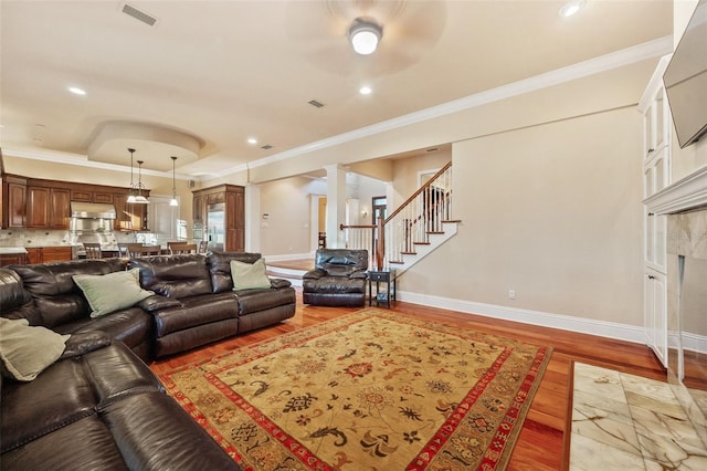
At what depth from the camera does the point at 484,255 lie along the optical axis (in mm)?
4066

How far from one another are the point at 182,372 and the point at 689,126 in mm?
3972

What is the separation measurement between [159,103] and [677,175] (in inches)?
228

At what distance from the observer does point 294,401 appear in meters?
2.02

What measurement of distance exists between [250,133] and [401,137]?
9.34 ft

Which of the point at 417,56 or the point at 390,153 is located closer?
the point at 417,56

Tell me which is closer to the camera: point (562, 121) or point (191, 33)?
point (191, 33)

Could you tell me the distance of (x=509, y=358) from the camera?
2662mm

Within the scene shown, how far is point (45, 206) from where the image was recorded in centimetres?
655

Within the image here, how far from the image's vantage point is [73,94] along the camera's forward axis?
388 centimetres

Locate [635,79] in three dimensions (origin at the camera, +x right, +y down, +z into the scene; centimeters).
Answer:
(301, -167, 306)

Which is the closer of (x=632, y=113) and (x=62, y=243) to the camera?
(x=632, y=113)

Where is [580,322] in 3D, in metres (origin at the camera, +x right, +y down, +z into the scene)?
(2.68, 1.02, 3.39)

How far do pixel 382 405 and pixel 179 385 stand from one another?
1577mm

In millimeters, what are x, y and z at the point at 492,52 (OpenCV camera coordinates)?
(1468, -1936, 3047)

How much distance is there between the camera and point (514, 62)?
323cm

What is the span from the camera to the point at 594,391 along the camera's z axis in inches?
84.5

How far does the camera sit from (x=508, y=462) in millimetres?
1502

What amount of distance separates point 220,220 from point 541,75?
7.61 m

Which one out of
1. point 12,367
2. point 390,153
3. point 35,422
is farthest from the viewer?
point 390,153

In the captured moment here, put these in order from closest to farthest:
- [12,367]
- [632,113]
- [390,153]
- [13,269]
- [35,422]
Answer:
[35,422] → [12,367] → [13,269] → [632,113] → [390,153]

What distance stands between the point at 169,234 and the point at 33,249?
2.86m

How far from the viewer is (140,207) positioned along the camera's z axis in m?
8.00
